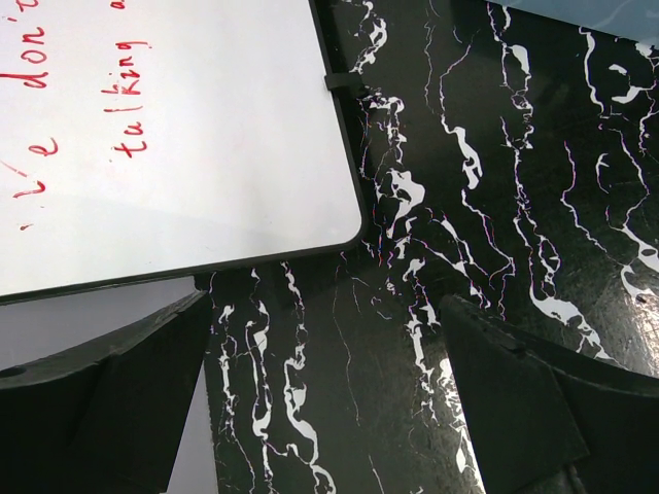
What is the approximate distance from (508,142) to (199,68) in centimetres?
24.9

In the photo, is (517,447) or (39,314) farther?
(39,314)

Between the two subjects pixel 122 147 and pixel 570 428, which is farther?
pixel 122 147

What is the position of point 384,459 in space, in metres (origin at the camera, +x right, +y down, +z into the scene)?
(0.042, 0.162, 0.309)

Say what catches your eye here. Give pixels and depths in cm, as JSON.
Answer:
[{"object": "whiteboard", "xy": [185, 134], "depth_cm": 30.4}]

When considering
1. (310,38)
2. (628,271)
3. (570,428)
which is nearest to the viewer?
(570,428)

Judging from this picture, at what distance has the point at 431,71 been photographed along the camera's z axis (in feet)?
1.089

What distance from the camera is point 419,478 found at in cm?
29.6

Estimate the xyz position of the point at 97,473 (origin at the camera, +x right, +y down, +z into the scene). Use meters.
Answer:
(-0.047, 0.044, 0.079)

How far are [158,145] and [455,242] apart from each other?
0.772 ft

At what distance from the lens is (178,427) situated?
0.394ft

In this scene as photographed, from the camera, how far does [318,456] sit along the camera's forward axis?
33.4 cm

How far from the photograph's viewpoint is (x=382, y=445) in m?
0.311

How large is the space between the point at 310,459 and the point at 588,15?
395 millimetres

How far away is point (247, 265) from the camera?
0.935 ft

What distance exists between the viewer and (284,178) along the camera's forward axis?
0.308 m

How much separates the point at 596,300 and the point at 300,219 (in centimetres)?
20.9

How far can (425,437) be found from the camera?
0.978 ft
